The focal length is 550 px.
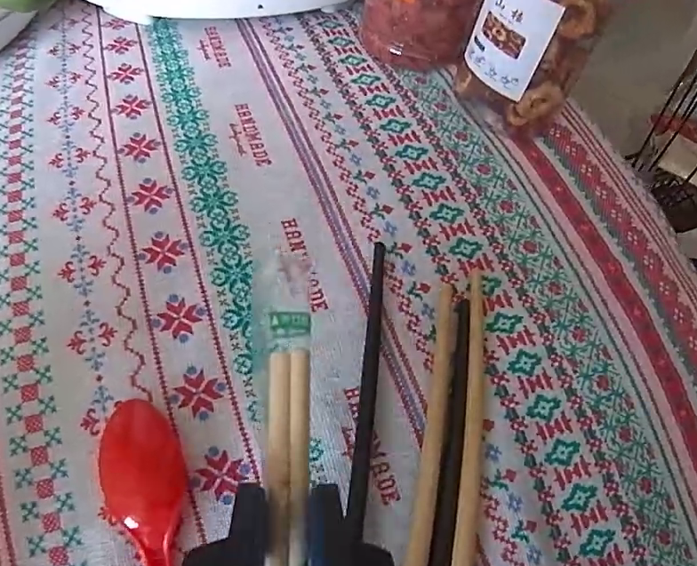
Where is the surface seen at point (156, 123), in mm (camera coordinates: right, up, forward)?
(-82, 73, 226)

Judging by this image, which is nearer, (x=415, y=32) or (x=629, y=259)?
(x=629, y=259)

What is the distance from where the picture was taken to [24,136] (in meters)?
0.21

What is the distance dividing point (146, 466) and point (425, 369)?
3.85 inches

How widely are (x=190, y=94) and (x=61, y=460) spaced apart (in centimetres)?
17.2

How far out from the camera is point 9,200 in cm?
19.2

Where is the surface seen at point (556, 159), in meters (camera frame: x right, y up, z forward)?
(0.107, 0.065, 0.262)

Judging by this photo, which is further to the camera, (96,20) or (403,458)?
(96,20)

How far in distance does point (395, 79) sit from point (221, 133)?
0.10 metres

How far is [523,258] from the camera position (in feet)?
0.73

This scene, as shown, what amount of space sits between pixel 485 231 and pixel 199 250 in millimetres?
117

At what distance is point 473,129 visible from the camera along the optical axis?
0.26m

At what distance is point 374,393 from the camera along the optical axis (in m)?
0.18

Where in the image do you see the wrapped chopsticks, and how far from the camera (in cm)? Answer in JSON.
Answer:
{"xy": [284, 426], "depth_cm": 12.1}

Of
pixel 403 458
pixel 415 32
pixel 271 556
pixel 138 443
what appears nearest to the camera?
pixel 271 556

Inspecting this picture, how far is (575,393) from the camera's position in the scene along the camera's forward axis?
0.19 meters

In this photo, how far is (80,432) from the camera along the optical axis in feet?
0.50

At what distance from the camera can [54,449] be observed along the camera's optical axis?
0.483 ft
